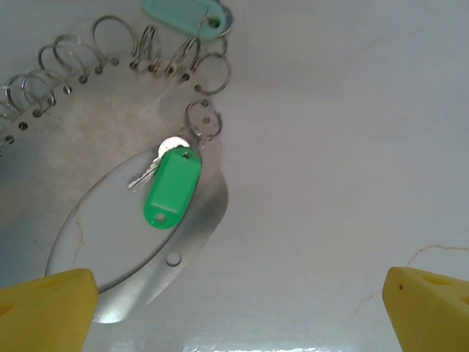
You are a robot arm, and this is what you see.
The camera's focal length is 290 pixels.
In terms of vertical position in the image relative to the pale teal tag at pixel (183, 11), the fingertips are further down.
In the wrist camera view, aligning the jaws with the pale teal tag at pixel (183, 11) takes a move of 3 cm to the left and 9 cm up.
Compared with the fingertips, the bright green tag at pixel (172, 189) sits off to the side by 4 cm to the left.
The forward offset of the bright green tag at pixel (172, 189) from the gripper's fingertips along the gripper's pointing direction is 7 cm.
